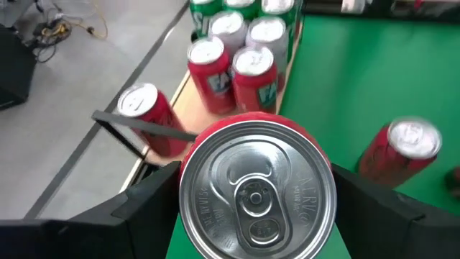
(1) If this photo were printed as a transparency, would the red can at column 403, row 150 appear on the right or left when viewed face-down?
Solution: left
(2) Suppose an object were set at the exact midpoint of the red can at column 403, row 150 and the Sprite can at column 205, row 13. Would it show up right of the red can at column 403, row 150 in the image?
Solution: no
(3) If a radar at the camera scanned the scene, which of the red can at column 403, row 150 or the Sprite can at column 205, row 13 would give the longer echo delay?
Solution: the Sprite can
